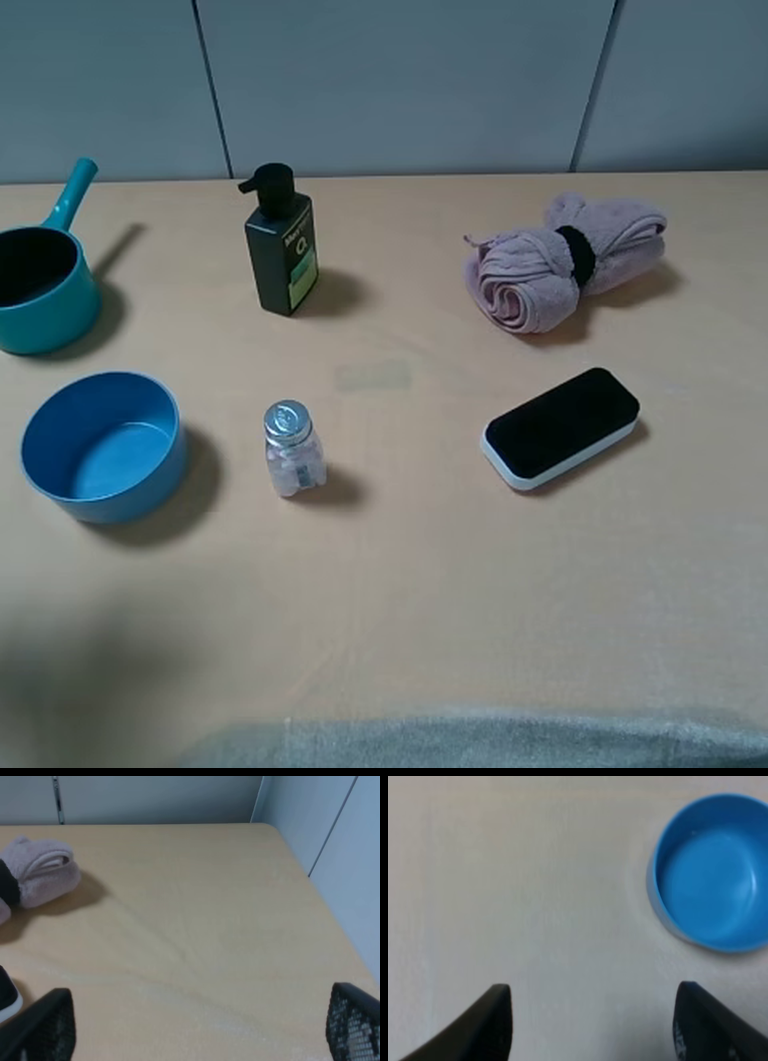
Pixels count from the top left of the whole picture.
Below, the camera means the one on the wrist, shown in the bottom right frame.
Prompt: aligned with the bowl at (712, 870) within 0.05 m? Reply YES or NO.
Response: NO.

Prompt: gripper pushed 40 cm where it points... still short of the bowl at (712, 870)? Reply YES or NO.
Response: NO.

